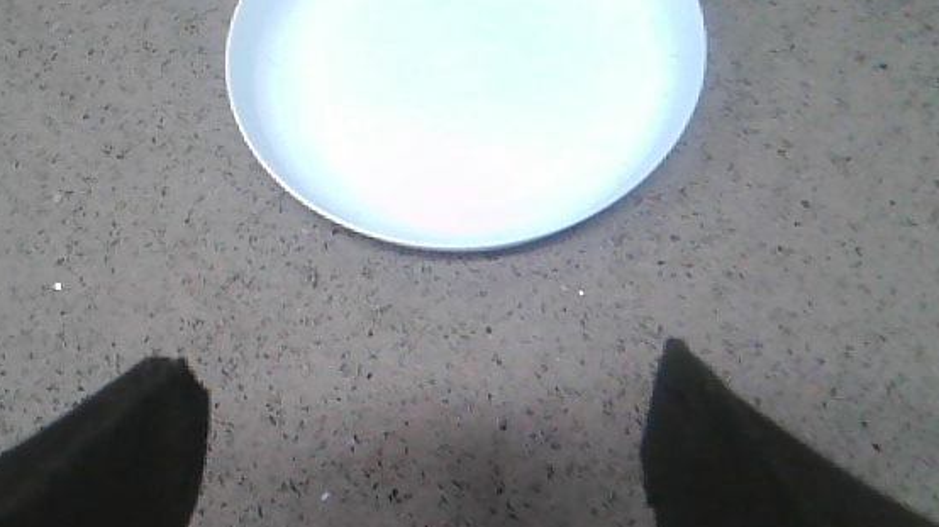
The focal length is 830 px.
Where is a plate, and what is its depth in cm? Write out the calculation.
Position in the image: (466, 55)
Opposite edges: (226, 60), (704, 60)
Size in the image = 704 - 226 = 478 px
Physical size ≈ 18.4 cm
Distance = focal length * physical size / size in the image = 830 * 18.4 / 478 = 31.9 cm
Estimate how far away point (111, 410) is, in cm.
9.3
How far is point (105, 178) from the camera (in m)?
0.33
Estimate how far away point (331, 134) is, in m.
0.33
